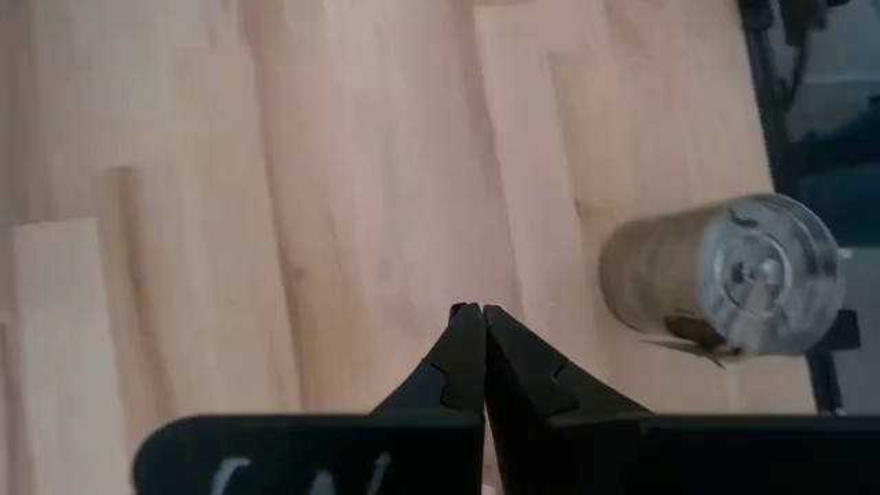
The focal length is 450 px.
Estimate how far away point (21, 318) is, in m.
0.24
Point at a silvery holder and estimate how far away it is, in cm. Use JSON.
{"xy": [728, 281], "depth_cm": 20.7}
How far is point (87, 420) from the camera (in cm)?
23.8
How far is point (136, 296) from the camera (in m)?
0.25
